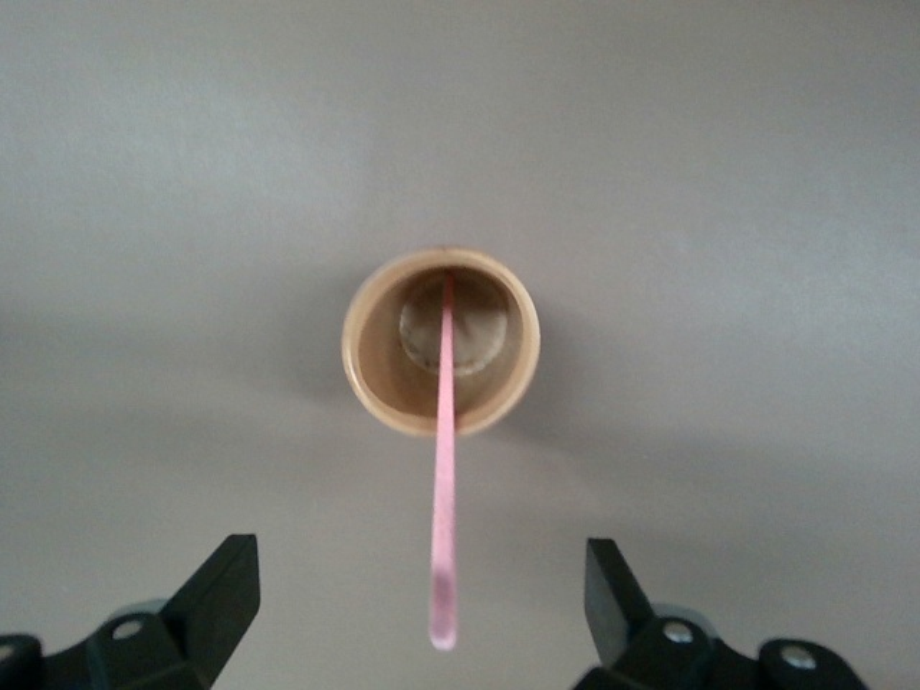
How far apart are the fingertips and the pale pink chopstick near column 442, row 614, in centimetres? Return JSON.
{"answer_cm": 1.8}

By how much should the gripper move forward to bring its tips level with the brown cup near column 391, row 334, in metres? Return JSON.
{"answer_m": 0.165}

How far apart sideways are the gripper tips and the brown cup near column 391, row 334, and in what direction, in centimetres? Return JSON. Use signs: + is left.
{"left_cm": 2.9}

